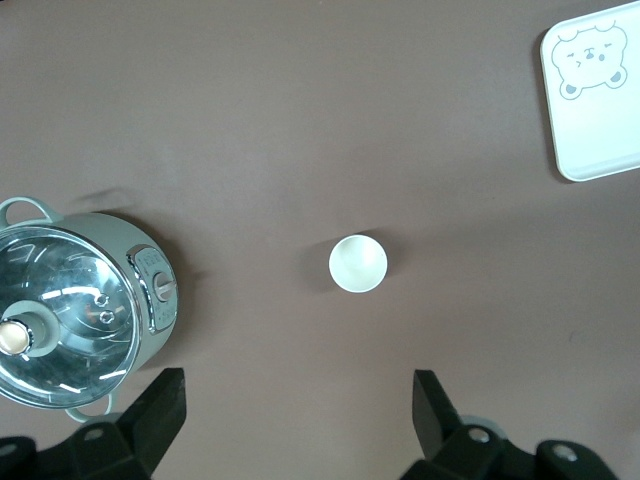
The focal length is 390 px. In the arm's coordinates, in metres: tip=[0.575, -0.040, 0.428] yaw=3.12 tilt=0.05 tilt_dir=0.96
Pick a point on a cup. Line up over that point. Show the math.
Cup: at (358, 259)
Where the gripper would land: (325, 247)
Error right in the image ~ 0.046 m
Error up in the image ~ -0.007 m
Image right, in the arm's axes = (cos(yaw), sin(yaw)) = (cos(3.12), sin(3.12)) = (-1.000, 0.022)
Image up, in the arm's axes = (-sin(yaw), cos(yaw)) = (-0.022, -1.000)
Move = error right * image right + error up * image up = 0.046 * (-1.000, 0.022) + (-0.007) * (-0.022, -1.000) = (-0.046, 0.008) m
Target = tip + move = (0.575, -0.040) + (-0.046, 0.008) = (0.529, -0.032) m
Distance to move = sqrt((-0.046)**2 + 0.008**2) = 0.047 m
Lined up before moving (within 0.02 m)? 0.047 >= 0.02, so no
